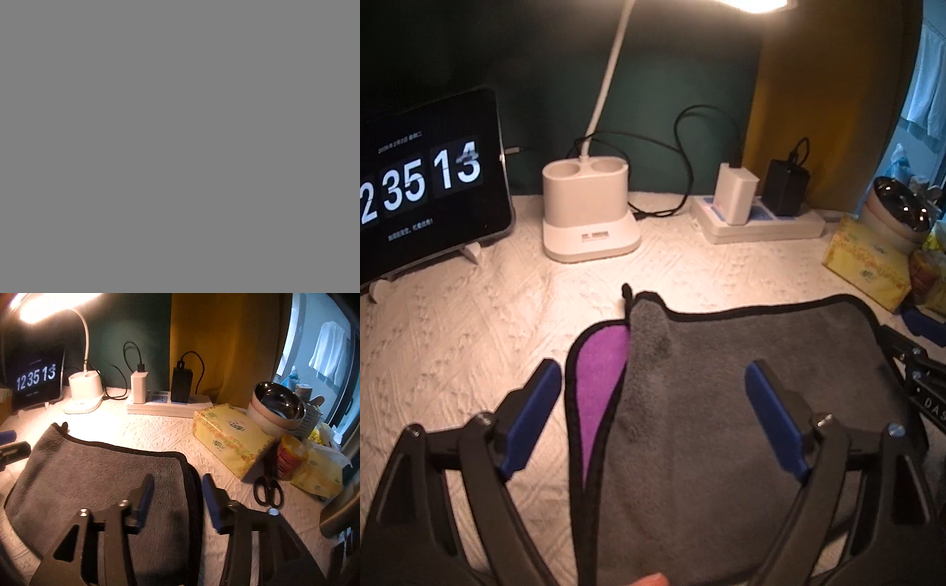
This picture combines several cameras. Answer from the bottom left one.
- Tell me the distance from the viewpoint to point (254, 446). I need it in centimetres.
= 17.1
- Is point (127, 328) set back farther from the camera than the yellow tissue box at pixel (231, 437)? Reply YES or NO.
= YES
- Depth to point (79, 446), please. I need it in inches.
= 7.2
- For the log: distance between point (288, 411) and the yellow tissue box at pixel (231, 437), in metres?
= 0.162
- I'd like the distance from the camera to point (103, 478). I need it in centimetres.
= 15.6
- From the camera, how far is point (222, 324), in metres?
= 0.200
